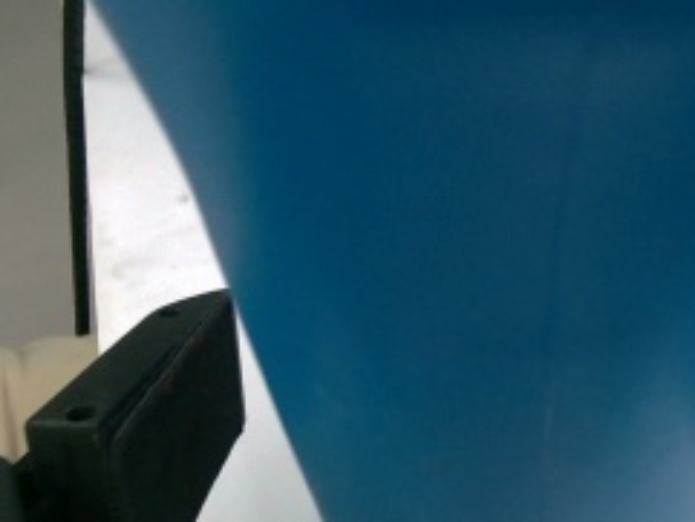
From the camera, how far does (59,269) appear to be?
1236 millimetres

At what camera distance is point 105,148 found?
33.7cm

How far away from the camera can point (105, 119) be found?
0.36 metres

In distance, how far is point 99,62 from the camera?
0.42 m

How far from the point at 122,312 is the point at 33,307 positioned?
3.401 ft

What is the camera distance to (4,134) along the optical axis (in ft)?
5.41

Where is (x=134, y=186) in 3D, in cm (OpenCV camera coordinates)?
(-9.7, -3.4, 30.6)

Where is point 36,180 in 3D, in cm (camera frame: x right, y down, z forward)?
(-67.1, -17.4, 146.4)

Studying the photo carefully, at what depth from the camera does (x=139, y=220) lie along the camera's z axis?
285 mm

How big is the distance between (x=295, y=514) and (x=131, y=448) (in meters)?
0.11

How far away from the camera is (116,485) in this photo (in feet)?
0.22

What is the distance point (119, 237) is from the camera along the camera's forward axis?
0.912 feet

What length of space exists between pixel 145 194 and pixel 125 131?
0.217 feet

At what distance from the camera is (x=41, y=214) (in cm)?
136.2

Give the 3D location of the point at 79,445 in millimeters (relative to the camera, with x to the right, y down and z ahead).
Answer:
(-26, 18, 65)
